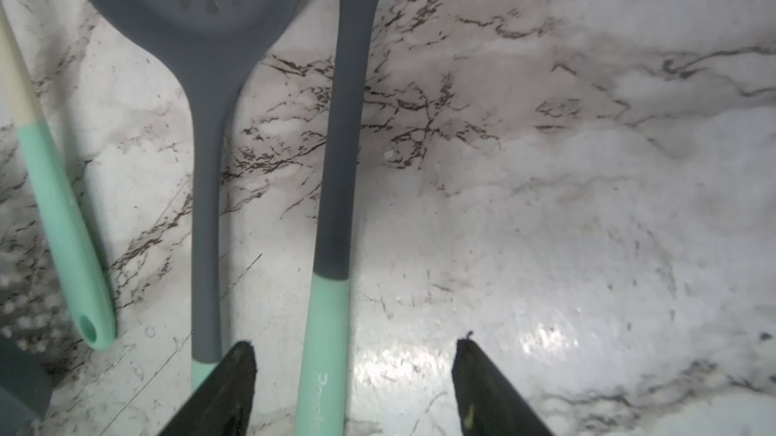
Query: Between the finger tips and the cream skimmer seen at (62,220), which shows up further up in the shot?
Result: the cream skimmer seen at (62,220)
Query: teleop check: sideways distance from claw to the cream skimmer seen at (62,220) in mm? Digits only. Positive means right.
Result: -141
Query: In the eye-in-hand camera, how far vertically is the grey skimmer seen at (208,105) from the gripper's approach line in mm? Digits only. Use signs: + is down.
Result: -51
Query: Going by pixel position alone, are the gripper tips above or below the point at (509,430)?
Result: above
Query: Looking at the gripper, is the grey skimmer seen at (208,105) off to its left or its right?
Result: left
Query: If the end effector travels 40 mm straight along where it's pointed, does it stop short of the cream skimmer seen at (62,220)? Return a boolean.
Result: true
